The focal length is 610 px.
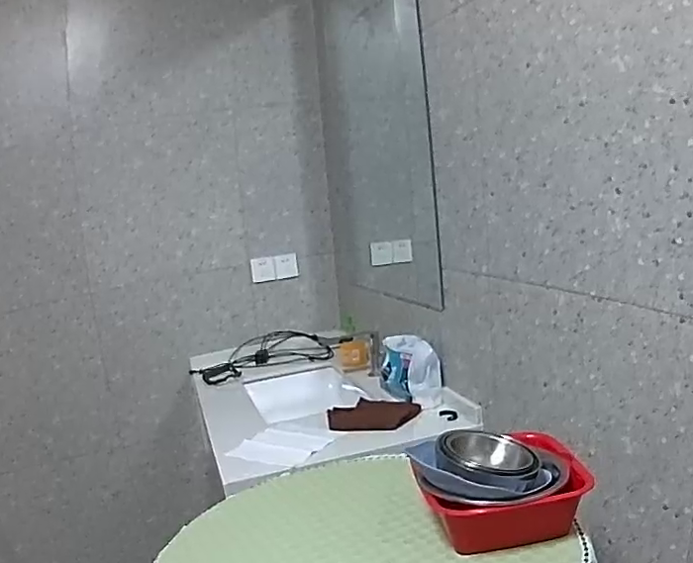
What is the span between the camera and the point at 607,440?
2.918ft

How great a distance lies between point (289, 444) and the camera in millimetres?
1193

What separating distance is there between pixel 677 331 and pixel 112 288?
5.314 feet

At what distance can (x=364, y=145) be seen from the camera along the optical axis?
5.646 feet

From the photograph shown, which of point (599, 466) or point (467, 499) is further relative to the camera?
point (599, 466)

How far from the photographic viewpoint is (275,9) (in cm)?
198.4

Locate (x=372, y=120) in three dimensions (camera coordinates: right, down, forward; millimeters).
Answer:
(66, -450, 1653)

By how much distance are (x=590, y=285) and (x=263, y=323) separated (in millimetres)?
1293

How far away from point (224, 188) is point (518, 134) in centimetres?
112.9

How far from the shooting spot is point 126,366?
1867 millimetres

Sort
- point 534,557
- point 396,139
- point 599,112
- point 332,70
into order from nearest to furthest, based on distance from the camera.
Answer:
point 534,557
point 599,112
point 396,139
point 332,70

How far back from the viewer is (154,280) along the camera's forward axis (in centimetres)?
188.7

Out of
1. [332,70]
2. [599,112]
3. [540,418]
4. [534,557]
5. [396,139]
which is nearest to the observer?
[534,557]

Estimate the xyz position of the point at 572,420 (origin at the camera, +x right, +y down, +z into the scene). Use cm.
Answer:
(38.8, 22.7, 97.6)

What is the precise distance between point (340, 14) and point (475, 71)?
2.766 feet

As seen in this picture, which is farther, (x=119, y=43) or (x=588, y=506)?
(x=119, y=43)

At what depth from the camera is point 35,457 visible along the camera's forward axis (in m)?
1.776

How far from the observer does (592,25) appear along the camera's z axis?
0.820 m

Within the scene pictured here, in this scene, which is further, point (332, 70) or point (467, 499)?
point (332, 70)

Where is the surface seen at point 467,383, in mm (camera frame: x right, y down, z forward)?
(270, 224, 1331)

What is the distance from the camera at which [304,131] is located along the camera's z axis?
6.652 feet

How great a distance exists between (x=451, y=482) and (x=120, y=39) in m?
1.775

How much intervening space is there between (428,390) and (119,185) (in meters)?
1.156
